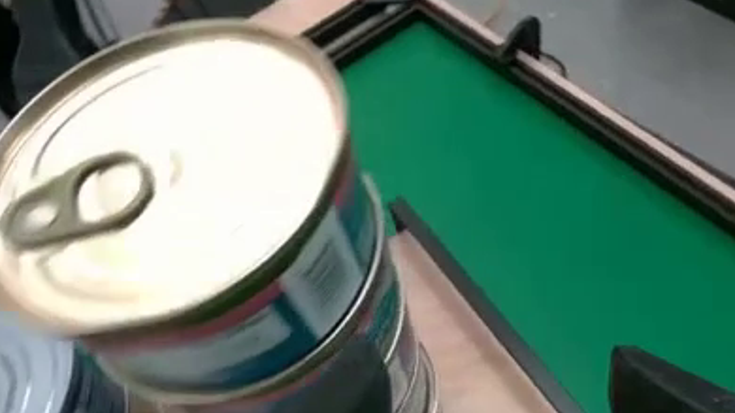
1. Someone facing the camera is told to glance toward the can @ (170, 223). With 12 o'clock straight ahead, should they glance nearer 9 o'clock or 3 o'clock?
3 o'clock
2. If the wrist camera were aimed at the dark strip @ (406, 217), which way should it pan to aim at the can @ (170, 223), right or left?
Left
3. In a depth visualization where nearer surfaces are drawn brighter, which would appear brighter, the dark strip @ (406, 217) or the can @ (170, 223)?
The can
4. Suppose a radar at the camera lens pinged once. Would the echo off the can @ (170, 223) arrive before the echo off the dark strip @ (406, 217)?
Yes
